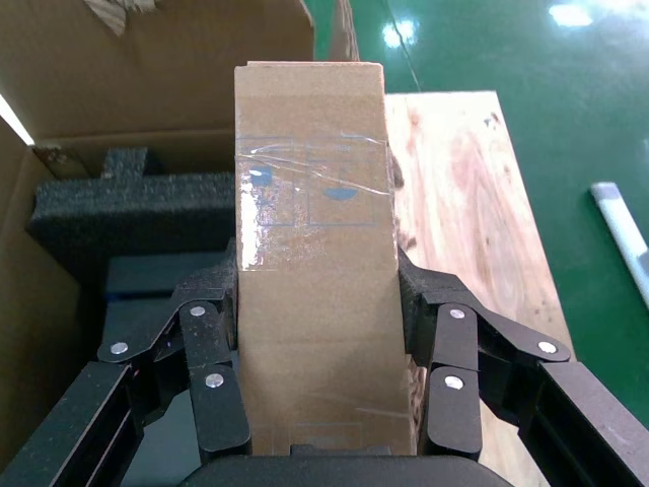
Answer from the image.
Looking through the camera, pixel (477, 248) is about 107.3 centimetres away.
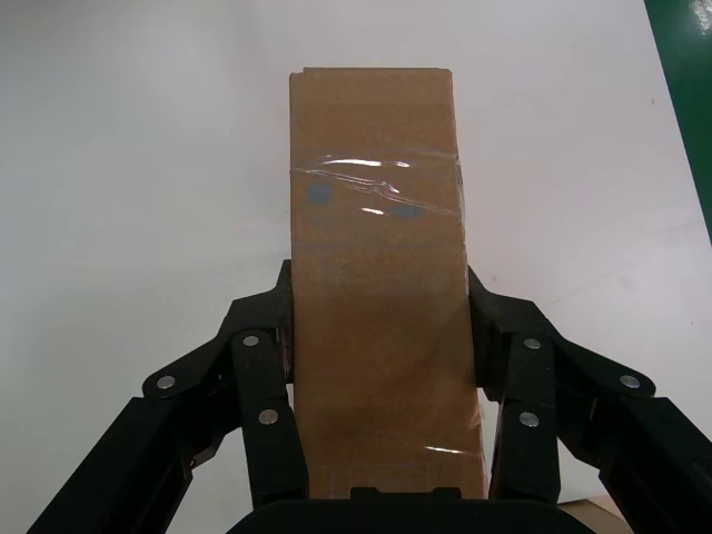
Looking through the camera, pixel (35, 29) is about 41.0 centimetres away.
